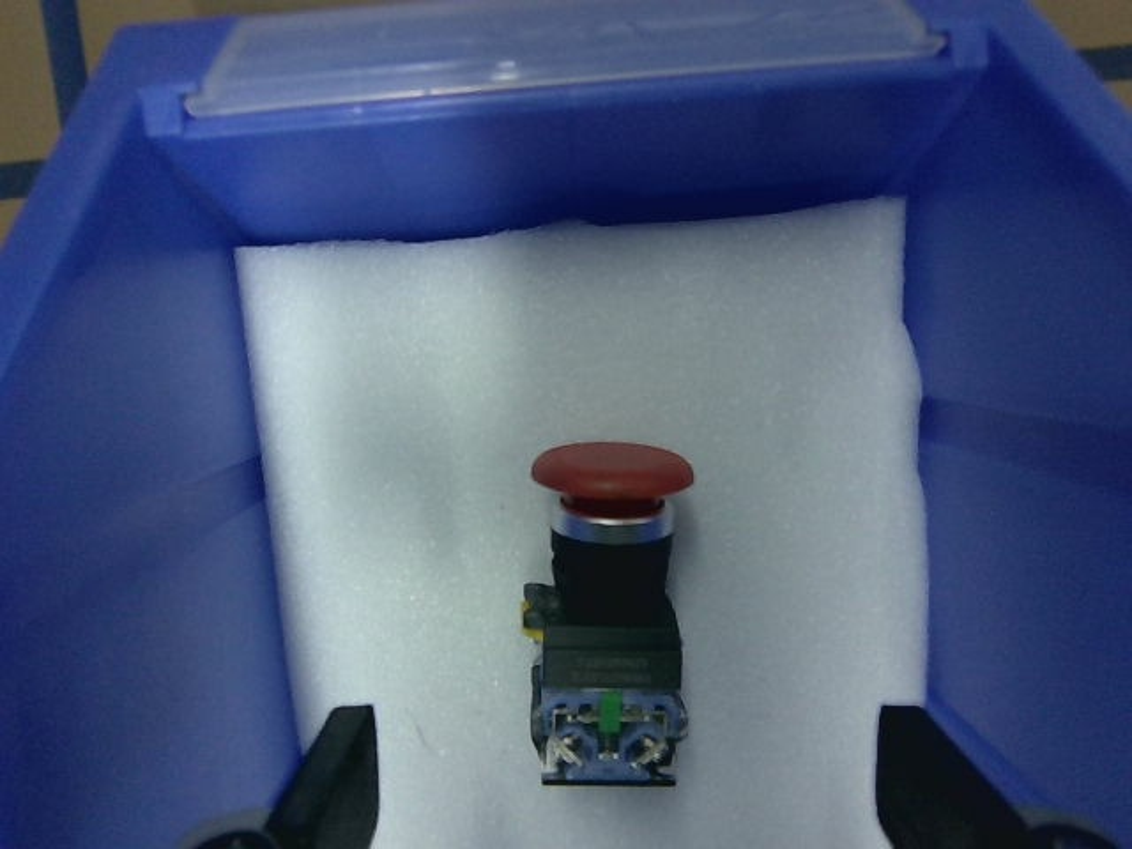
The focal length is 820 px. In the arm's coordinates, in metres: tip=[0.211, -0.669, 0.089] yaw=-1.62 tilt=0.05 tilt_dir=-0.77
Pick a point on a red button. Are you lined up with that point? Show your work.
Red button: at (604, 478)
Where the gripper would land: (621, 668)
Offset right in the picture: about -0.003 m
Offset up in the picture: about 0.044 m
Picture right, in the arm's axes = (cos(yaw), sin(yaw)) = (cos(-1.62), sin(-1.62)) = (-0.049, -0.999)
Picture up, in the arm's axes = (-sin(yaw), cos(yaw)) = (0.999, -0.049)
Move = offset right * picture right + offset up * picture up = -0.003 * (-0.049, -0.999) + 0.044 * (0.999, -0.049) = (0.044, 0.001) m
Target = tip + move = (0.211, -0.669) + (0.044, 0.001) = (0.255, -0.668) m
Distance to move = sqrt(0.044^2 + 0.001^2) = 0.044 m
Lined up (within 0.02 m)? 0.044 >= 0.02, so no
